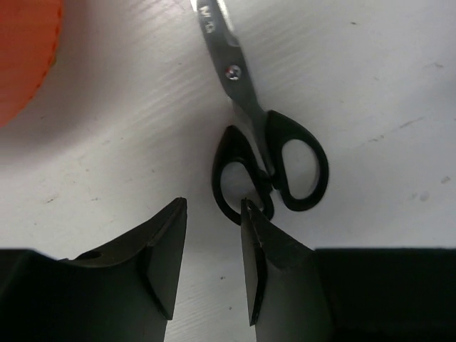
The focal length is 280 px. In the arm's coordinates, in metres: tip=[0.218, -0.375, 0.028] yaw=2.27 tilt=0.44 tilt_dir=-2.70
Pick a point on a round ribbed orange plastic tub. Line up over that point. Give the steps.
Round ribbed orange plastic tub: at (30, 23)
Where the gripper would land: (211, 197)
Gap right in the picture ≈ -0.049 m
Gap up in the picture ≈ 0.085 m
Picture right, in the arm's axes = (cos(yaw), sin(yaw)) = (cos(2.27), sin(2.27)) = (-0.644, 0.765)
Picture up, in the arm's axes = (-sin(yaw), cos(yaw)) = (-0.765, -0.644)
Move = gap right × picture right + gap up × picture up = -0.049 × (-0.644, 0.765) + 0.085 × (-0.765, -0.644) = (-0.033, -0.092) m
Goal = tip + move = (0.218, -0.375) + (-0.033, -0.092) = (0.185, -0.467) m
Distance to move = √((-0.033)² + (-0.092)²) = 0.098 m
Lined up before moving (within 0.02 m)? 0.098 ≥ 0.02, so no
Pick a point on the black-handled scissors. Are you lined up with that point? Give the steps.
Black-handled scissors: at (273, 130)
Where the gripper would land: (211, 197)
Gap right in the picture ≈ 0.031 m
Gap up in the picture ≈ 0.039 m
Picture right, in the arm's axes = (cos(yaw), sin(yaw)) = (cos(2.27), sin(2.27)) = (-0.644, 0.765)
Picture up, in the arm's axes = (-sin(yaw), cos(yaw)) = (-0.765, -0.644)
Move = gap right × picture right + gap up × picture up = 0.031 × (-0.644, 0.765) + 0.039 × (-0.765, -0.644) = (-0.050, -0.001) m
Goal = tip + move = (0.218, -0.375) + (-0.050, -0.001) = (0.168, -0.376) m
Distance to move = √((-0.050)² + (-0.001)²) = 0.050 m
Lined up (within 0.02 m)? 0.050 ≥ 0.02, so no
